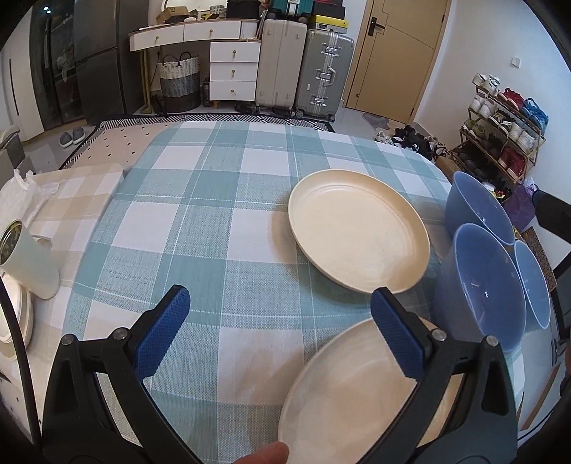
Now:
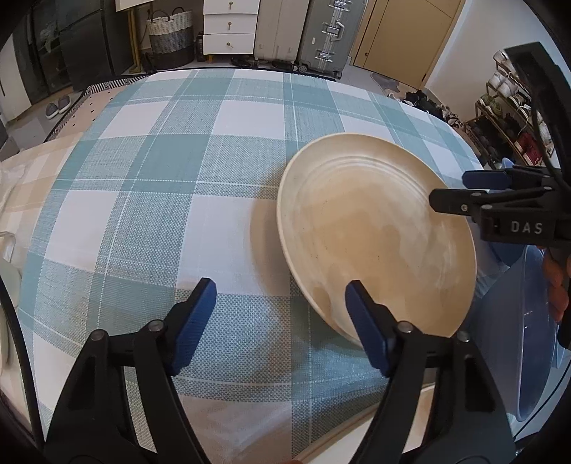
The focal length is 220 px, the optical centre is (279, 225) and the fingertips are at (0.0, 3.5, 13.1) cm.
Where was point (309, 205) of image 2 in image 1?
[308, 214]
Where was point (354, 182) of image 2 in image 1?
[338, 200]
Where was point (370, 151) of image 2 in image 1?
[349, 181]
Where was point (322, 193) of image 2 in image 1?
[317, 206]
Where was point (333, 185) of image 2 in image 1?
[321, 202]
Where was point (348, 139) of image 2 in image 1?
[333, 173]
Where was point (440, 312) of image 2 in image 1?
[403, 278]
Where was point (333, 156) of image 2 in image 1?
[323, 184]
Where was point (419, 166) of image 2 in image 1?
[386, 190]
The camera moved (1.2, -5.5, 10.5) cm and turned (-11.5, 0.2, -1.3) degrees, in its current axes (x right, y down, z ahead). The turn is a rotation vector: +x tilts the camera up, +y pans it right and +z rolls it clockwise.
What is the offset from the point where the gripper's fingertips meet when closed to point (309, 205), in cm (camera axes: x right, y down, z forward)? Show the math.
In image 1: (308, 214)
Lens distortion: small
Without the rotation = (308, 214) rotated by (11.5, -0.2, 1.3) degrees = (309, 169)
Disparity in y = 169 - 205 = -36 px
Pixels from centre = 169 - 225 = -56 px
Depth = (focal length · move down - pixels from centre · move ahead) / disparity = (220 · (-5.5) - (-56) · 10.5) / (-36) = (-1210 - (-588)) / (-36) = -622 / (-36) = 17.3 cm
Right of the camera = (x - centre x) · depth / focal length = (309 - 279) · 17.3 / 220 = 2.4 cm
Down from the camera = (y - centre y) · depth / focal length = (205 - 225) · 17.3 / 220 = -1.6 cm
Offset = (right, down, depth) - fingertips = (2.4, -1.6, 17.3) - (0.0, 3.5, 13.1) = (2.4, -5.1, 4.2) cm
Between the fingers? no
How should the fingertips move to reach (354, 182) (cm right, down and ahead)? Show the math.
In image 1: (338, 200)
Lens distortion: too large to triangulate
Depth ≈ 19.9 cm
Right of the camera ≈ 7.2 cm
Down from the camera ≈ -4.1 cm
Offset = (right, down, depth) - fingertips = (7.2, -4.1, 19.9) - (0.0, 3.5, 13.1) = (7.2, -7.6, 6.8) cm
Between the fingers? no
